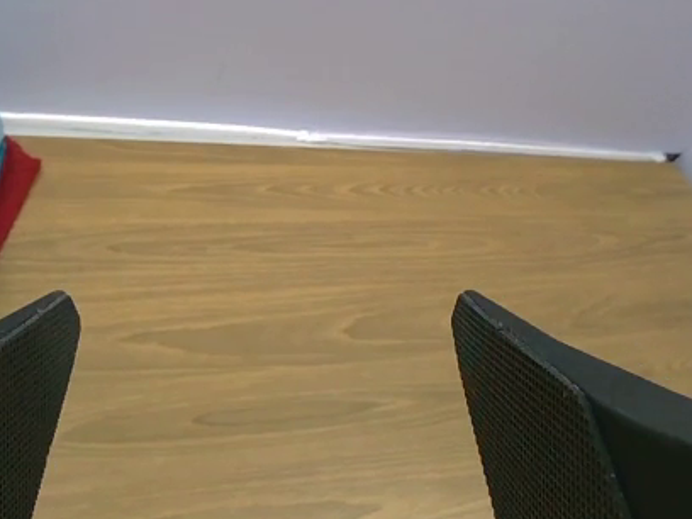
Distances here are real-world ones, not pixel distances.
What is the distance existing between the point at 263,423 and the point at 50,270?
0.217 metres

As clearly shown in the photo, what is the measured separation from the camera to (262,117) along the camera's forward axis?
2.369 ft

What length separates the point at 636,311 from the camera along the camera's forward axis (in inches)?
28.57

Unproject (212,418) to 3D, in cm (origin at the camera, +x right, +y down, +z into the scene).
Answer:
(-10.1, 12.0, 50.3)

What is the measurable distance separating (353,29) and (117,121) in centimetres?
26.0

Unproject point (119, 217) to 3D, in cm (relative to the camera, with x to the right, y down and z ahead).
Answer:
(-20.7, -3.8, 59.1)

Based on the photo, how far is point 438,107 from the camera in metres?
0.779

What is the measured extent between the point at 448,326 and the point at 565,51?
1.174 ft

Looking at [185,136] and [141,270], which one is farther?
[185,136]

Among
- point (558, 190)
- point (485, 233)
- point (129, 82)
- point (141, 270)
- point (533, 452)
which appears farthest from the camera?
point (558, 190)

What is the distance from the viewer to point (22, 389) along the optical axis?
0.117 metres

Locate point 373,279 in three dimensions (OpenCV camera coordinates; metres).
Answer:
(0.025, 0.018, 0.639)

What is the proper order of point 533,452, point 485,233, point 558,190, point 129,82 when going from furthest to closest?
point 558,190, point 485,233, point 129,82, point 533,452

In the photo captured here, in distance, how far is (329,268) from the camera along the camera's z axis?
2.066ft

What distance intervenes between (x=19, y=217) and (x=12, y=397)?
503 millimetres

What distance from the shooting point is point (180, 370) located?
518mm

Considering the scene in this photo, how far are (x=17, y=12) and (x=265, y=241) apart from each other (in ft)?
0.994

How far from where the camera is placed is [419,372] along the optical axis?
58.9 cm

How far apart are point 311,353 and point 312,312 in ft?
0.135

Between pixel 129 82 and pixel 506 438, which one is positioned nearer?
pixel 506 438

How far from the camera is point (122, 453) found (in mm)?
464

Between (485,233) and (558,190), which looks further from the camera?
(558,190)

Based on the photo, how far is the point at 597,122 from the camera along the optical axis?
872 millimetres
